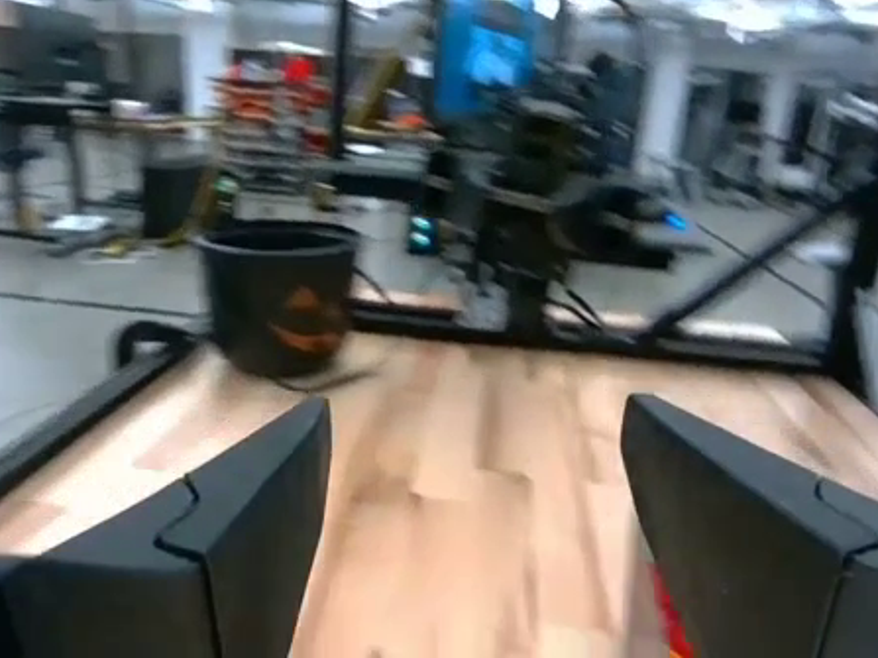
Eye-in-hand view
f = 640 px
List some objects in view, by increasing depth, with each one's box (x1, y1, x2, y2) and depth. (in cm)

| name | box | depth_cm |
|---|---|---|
| black pumpkin bucket | [196, 220, 359, 379] | 59.6 |
| black desk | [306, 155, 426, 202] | 126.5 |
| black bin | [141, 155, 210, 240] | 399.1 |
| red object | [283, 55, 316, 84] | 488.7 |

